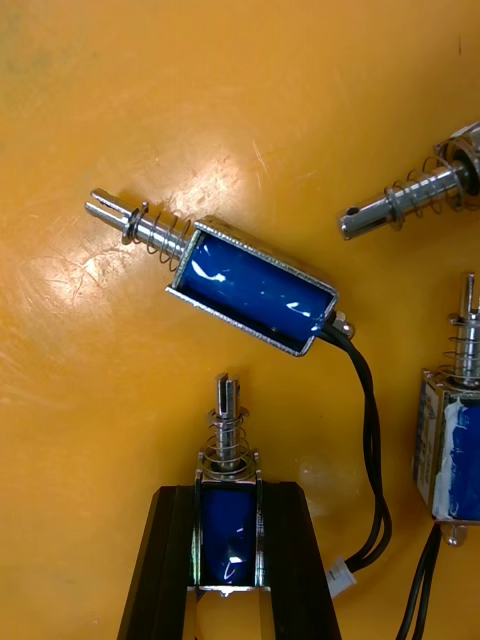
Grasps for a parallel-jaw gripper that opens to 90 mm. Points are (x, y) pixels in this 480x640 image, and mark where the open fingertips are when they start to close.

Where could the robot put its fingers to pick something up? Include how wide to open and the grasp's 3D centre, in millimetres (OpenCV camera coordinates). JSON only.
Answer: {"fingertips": [[46, 294], [457, 285]], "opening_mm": 89, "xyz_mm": [2, -4, 85]}

